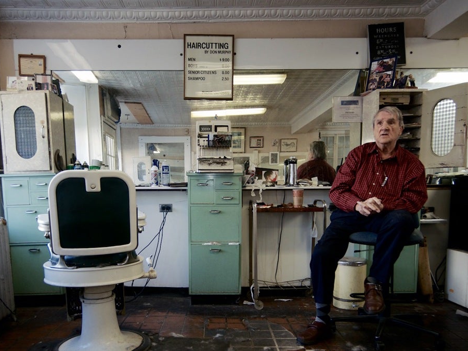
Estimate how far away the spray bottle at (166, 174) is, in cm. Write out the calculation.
Opposite edges: (165, 160), (165, 185)
Actual span across the line of sight: about 26.1 cm
Span in pixels = 185 - 160 = 25 px
Focal length: about 250 px
Distance = focal length * actual span / span in pixels = 250 * 26.1 / 25 = 261.0 cm
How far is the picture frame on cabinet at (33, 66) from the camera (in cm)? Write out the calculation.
Opposite edges: (18, 65), (46, 65)
Actual span across the line of sight: about 28.3 cm
Span in pixels = 46 - 18 = 28 px
Distance = focal length * actual span / span in pixels = 250 * 28.3 / 28 = 252.7 cm
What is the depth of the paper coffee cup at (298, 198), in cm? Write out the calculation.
Opposite edges: (298, 189), (298, 207)
Actual span across the line of sight: about 17.7 cm
Span in pixels = 207 - 189 = 18 px
Distance = focal length * actual span / span in pixels = 250 * 17.7 / 18 = 245.8 cm
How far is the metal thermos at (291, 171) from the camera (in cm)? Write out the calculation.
Opposite edges: (290, 156), (290, 186)
Actual span across the line of sight: about 30.7 cm
Span in pixels = 186 - 156 = 30 px
Distance = focal length * actual span / span in pixels = 250 * 30.7 / 30 = 255.8 cm
